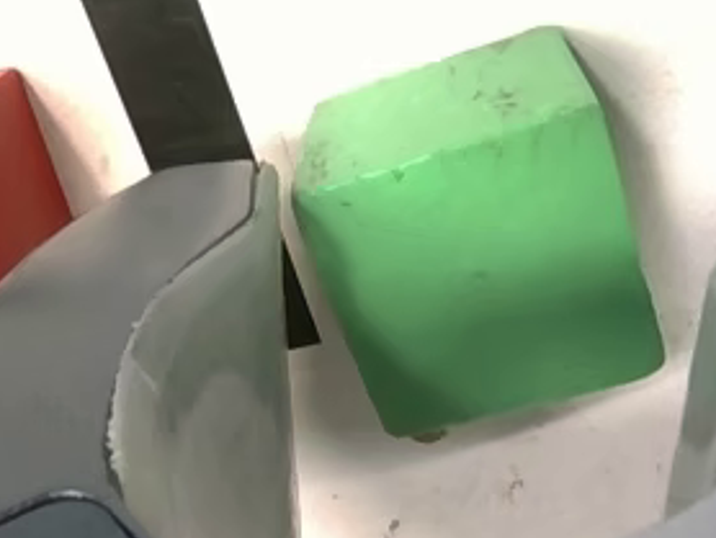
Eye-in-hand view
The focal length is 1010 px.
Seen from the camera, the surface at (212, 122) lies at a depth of 165 millimetres.
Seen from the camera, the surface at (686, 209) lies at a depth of 168 millimetres.
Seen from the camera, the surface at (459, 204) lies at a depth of 127 millimetres.
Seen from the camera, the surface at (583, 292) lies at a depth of 132 millimetres.
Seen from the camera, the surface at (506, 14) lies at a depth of 155 millimetres.
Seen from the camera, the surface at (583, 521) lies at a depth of 199 millimetres.
